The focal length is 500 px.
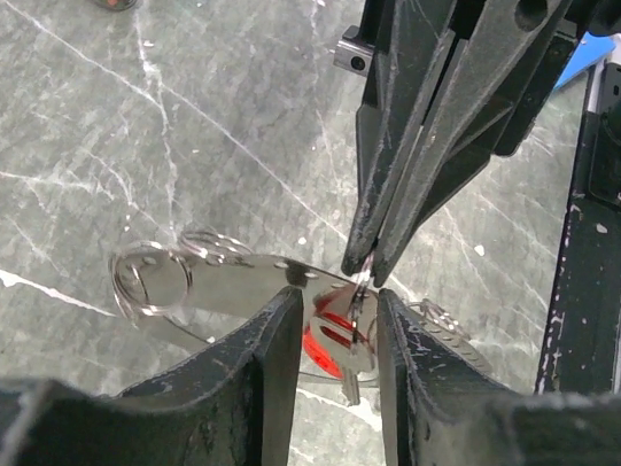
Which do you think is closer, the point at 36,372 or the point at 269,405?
the point at 269,405

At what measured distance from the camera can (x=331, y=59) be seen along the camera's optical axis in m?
0.53

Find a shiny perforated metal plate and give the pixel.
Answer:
(218, 282)

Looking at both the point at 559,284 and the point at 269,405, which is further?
the point at 559,284

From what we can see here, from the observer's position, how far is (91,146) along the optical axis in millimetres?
460

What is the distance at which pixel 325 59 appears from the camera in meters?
0.53

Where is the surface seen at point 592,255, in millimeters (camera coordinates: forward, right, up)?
(441, 266, -21)

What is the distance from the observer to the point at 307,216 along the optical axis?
17.42 inches

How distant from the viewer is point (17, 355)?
37.8 cm

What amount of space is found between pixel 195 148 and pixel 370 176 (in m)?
0.36

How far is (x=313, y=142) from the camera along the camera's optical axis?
0.48m

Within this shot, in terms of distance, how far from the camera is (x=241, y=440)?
0.234 ft

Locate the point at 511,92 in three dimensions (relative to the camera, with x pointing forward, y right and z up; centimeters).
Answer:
(15.6, 6.5, 4.6)

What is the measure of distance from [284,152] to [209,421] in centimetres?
42.7

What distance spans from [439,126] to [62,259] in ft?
1.21

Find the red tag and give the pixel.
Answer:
[318,356]

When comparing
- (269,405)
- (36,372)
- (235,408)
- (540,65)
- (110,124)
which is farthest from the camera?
(110,124)

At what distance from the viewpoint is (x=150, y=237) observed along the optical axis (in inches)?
16.76

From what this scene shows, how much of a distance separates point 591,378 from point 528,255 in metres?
0.12
